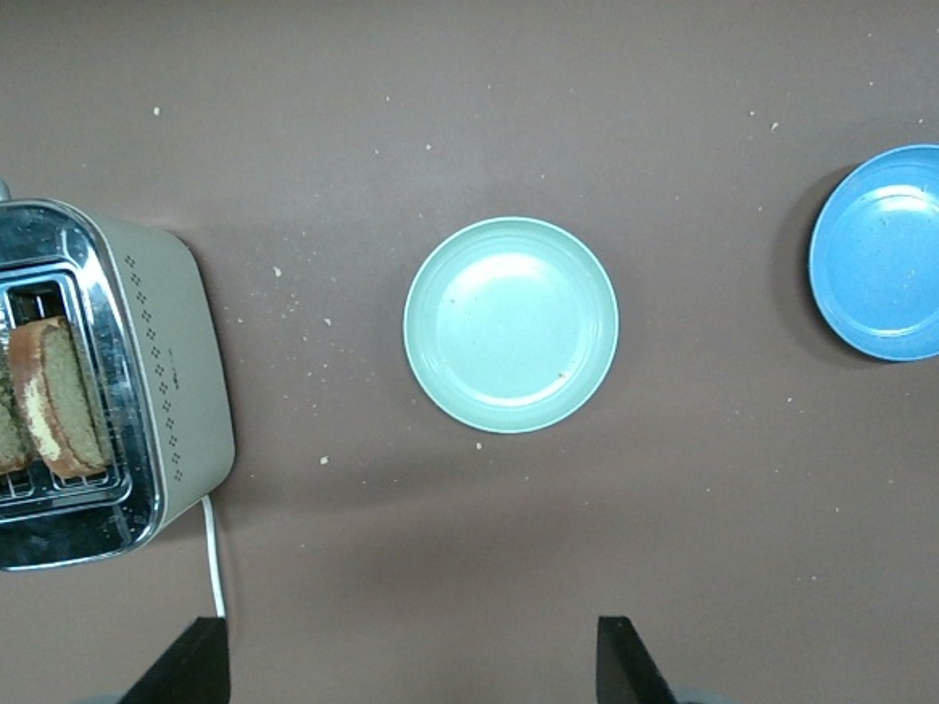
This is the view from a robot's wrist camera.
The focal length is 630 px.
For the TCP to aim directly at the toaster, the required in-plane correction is 20.2 cm to the left and 4.6 cm up.
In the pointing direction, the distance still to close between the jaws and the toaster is 31.7 cm.
